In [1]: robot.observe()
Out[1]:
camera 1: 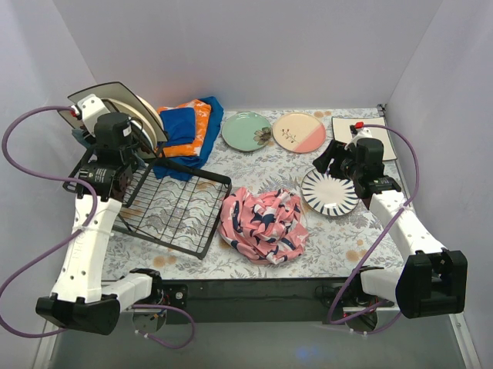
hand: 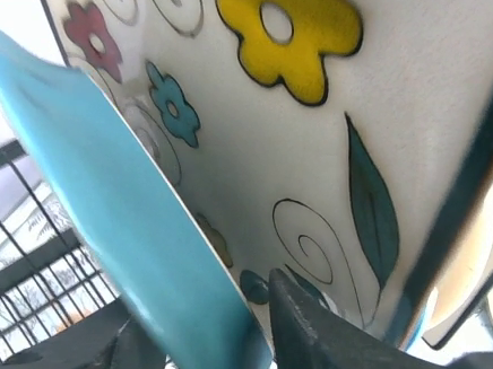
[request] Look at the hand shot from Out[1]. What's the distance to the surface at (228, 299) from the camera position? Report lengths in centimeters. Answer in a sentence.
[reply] I'd estimate 11.4 cm.
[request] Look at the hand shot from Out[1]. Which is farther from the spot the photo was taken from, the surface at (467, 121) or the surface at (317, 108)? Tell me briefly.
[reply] The surface at (317, 108).
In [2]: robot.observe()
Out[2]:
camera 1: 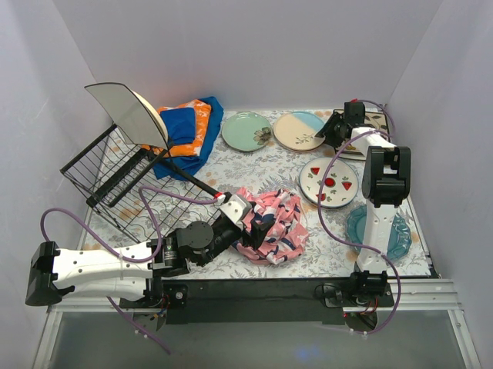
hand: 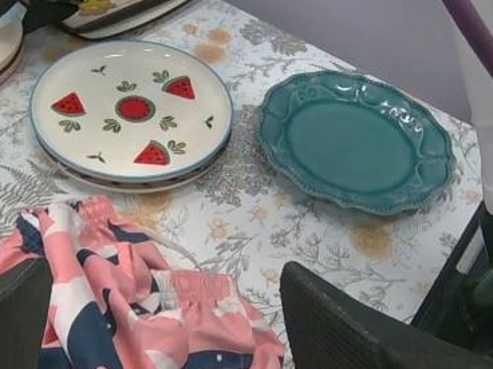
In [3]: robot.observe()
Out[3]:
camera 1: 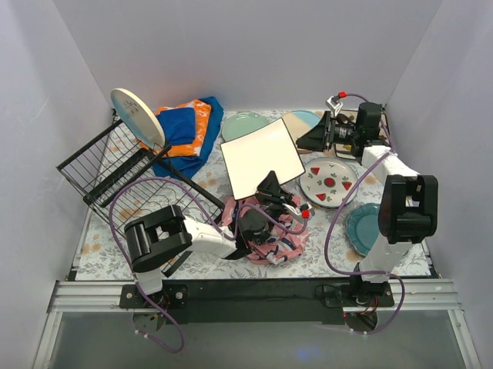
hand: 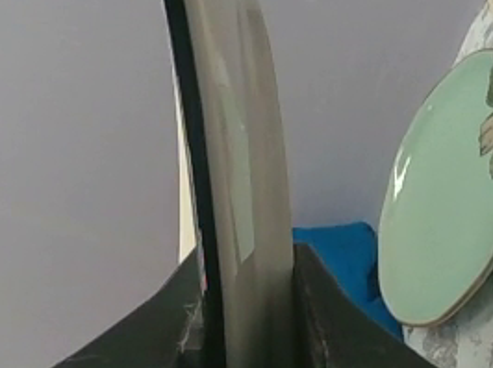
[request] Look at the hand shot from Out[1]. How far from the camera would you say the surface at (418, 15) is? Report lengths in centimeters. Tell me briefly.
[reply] 7.7 cm from the camera.
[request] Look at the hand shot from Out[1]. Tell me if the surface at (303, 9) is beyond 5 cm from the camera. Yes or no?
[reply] yes
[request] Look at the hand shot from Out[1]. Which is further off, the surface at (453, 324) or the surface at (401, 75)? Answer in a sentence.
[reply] The surface at (453, 324) lies farther out.
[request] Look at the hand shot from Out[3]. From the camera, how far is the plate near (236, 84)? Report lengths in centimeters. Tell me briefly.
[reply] Close to 11.1 cm.
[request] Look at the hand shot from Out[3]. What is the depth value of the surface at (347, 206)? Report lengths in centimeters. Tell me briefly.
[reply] 68.0 cm, roughly.
